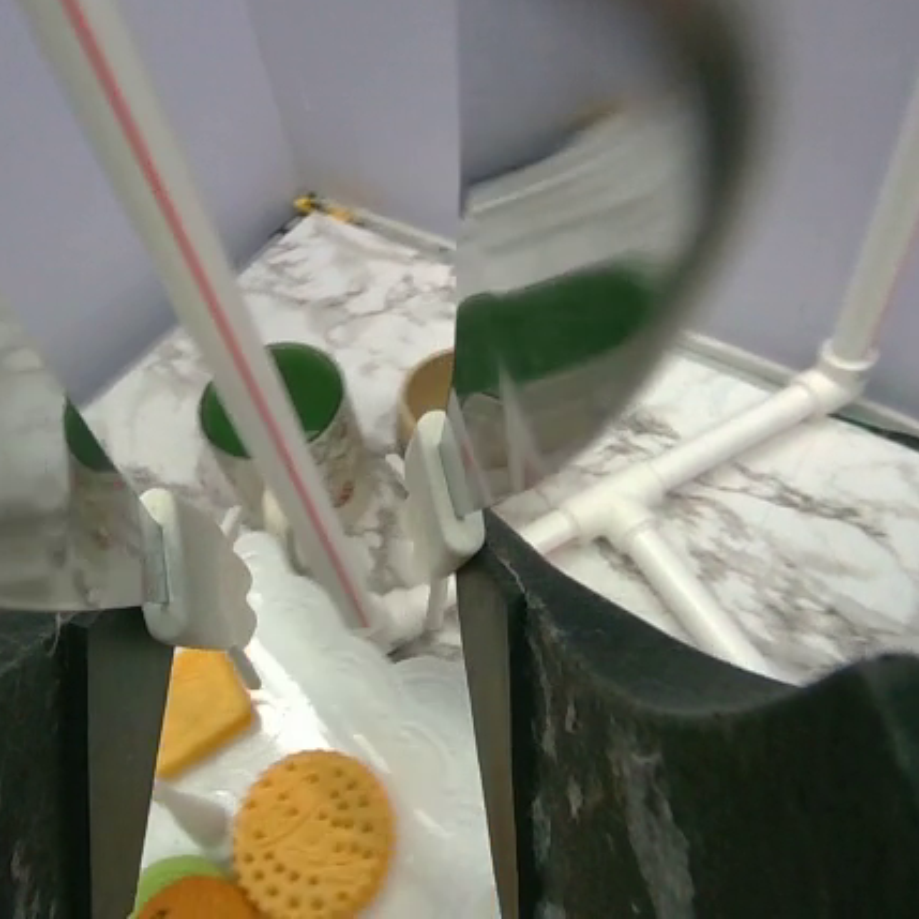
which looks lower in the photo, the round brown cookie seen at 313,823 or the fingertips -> the round brown cookie seen at 313,823
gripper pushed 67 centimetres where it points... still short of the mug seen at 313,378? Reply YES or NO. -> NO
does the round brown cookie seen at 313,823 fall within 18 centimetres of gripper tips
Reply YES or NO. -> YES
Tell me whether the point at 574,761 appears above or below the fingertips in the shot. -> below
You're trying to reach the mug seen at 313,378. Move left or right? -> left
